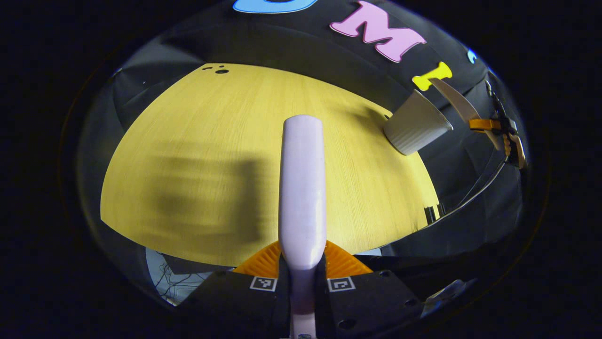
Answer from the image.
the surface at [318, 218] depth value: 10.6 cm.
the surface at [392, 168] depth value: 41.0 cm.
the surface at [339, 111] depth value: 46.6 cm.
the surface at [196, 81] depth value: 31.7 cm.
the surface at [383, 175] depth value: 37.2 cm.
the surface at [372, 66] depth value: 43.9 cm.
